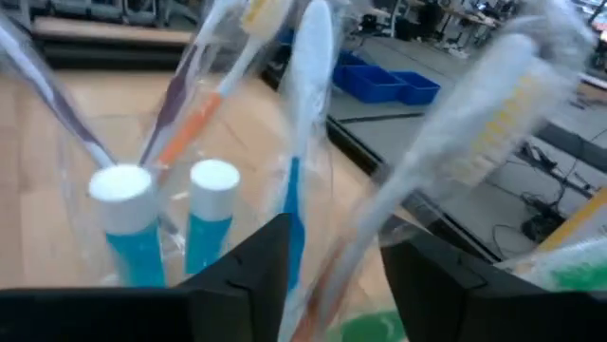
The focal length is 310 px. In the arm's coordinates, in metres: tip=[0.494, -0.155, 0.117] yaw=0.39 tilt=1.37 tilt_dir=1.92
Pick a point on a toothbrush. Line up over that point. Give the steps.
Toothbrush: at (313, 48)
Where the gripper would land: below the picture
Gap right in the picture ≈ -0.020 m
Gap up in the picture ≈ 0.031 m
Picture right, in the arm's axes = (cos(yaw), sin(yaw)) = (cos(0.39), sin(0.39)) = (0.925, 0.380)
Picture up, in the arm's axes = (-sin(yaw), cos(yaw)) = (-0.380, 0.925)
Move = gap right · picture right + gap up · picture up = -0.020 · (0.925, 0.380) + 0.031 · (-0.380, 0.925) = (-0.030, 0.021) m
New position = tip + move = (0.494, -0.155) + (-0.030, 0.021) = (0.464, -0.134) m
Length of the move = √((-0.030)² + 0.021²) = 0.037 m
Lined up to begin with (within 0.02 m)? 0.037 ≥ 0.02, so no
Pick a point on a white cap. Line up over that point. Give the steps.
White cap: at (213, 174)
Where the gripper would land: below the picture
Gap right in the picture ≈ -0.051 m
Gap up in the picture ≈ 0.035 m
Picture right, in the arm's axes = (cos(yaw), sin(yaw)) = (cos(0.39), sin(0.39)) = (0.925, 0.380)
Picture up, in the arm's axes = (-sin(yaw), cos(yaw)) = (-0.380, 0.925)
Move = gap right · picture right + gap up · picture up = -0.051 · (0.925, 0.380) + 0.035 · (-0.380, 0.925) = (-0.060, 0.013) m
New position = tip + move = (0.494, -0.155) + (-0.060, 0.013) = (0.434, -0.142) m
Length of the move = √((-0.060)² + 0.013²) = 0.061 m
Lined up to begin with (within 0.02 m)? 0.061 ≥ 0.02, so no
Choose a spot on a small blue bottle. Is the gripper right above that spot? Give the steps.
Small blue bottle: at (120, 185)
Where the gripper would land: below the picture
Gap right in the picture ≈ -0.083 m
Gap up in the picture ≈ 0.017 m
Picture right, in the arm's axes = (cos(yaw), sin(yaw)) = (cos(0.39), sin(0.39)) = (0.925, 0.380)
Picture up, in the arm's axes = (-sin(yaw), cos(yaw)) = (-0.380, 0.925)
Move = gap right · picture right + gap up · picture up = -0.083 · (0.925, 0.380) + 0.017 · (-0.380, 0.925) = (-0.083, -0.016) m
New position = tip + move = (0.494, -0.155) + (-0.083, -0.016) = (0.411, -0.171) m
Length of the move = √((-0.083)² + (-0.016)²) = 0.085 m
Lined up (within 0.02 m)? 0.085 ≥ 0.02, so no
